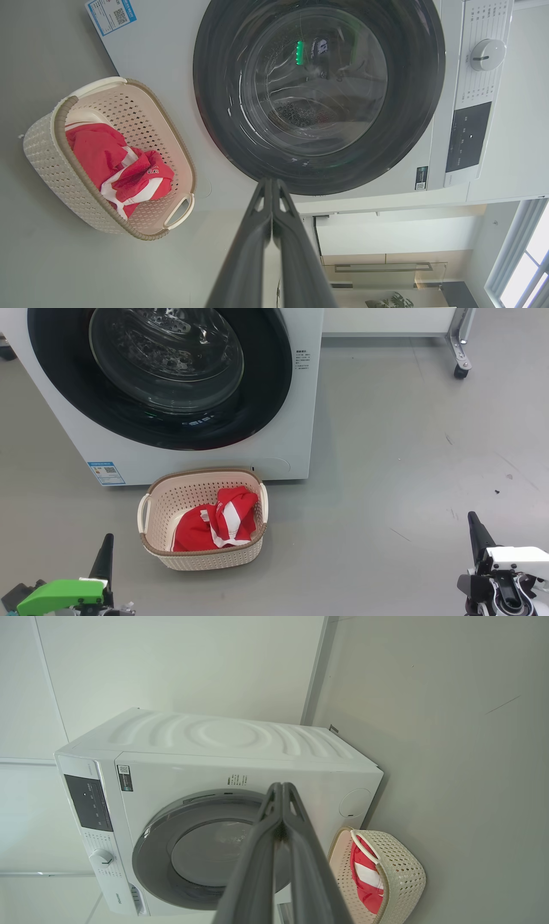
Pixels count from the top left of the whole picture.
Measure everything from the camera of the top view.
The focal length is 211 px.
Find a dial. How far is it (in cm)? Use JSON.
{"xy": [486, 54], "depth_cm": 35.2}
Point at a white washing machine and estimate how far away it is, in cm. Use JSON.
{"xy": [163, 56], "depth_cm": 45.3}
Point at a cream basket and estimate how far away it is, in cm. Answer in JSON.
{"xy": [48, 150], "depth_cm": 28.0}
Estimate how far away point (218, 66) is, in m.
0.426
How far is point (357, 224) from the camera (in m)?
3.336
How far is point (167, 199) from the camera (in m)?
0.504
